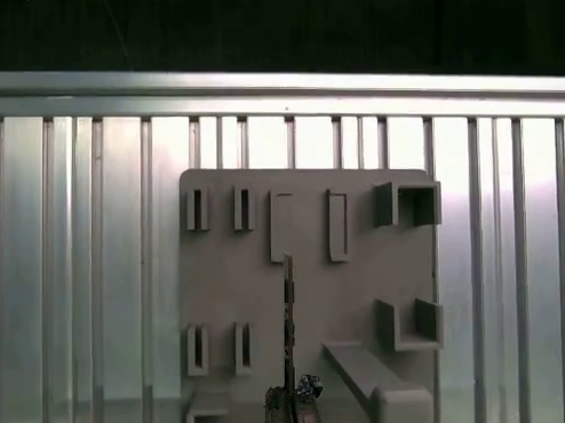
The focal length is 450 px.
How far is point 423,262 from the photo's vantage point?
0.38 m

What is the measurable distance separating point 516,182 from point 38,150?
0.40 m

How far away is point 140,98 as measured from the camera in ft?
1.20

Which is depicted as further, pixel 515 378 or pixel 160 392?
pixel 515 378

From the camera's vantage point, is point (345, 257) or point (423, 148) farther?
point (423, 148)

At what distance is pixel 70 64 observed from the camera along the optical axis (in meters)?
1.12

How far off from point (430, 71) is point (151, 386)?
1115 mm

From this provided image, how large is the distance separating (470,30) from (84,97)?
116.9 cm

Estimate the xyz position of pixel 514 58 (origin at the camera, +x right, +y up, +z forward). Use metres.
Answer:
(0.624, 0.412, 1.245)

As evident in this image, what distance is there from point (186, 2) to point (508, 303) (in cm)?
107.6

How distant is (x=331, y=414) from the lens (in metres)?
0.37

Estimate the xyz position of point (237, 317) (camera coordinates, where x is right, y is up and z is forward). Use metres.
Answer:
(-0.036, -0.084, 0.360)

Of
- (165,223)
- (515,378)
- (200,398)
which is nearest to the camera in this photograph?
(200,398)

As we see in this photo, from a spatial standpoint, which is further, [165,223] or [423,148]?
[423,148]

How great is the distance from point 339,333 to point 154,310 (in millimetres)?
150

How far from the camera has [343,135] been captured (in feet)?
1.25

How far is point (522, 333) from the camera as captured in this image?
38.9 centimetres

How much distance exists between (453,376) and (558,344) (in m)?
0.10

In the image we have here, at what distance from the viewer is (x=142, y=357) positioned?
0.36 metres

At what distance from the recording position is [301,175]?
1.211 ft

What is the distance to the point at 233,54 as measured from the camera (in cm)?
116.0

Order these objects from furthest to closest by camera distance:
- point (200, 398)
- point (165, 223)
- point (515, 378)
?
point (515, 378) → point (165, 223) → point (200, 398)

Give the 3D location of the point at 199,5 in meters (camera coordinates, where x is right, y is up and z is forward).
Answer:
(-0.215, 0.532, 1.158)
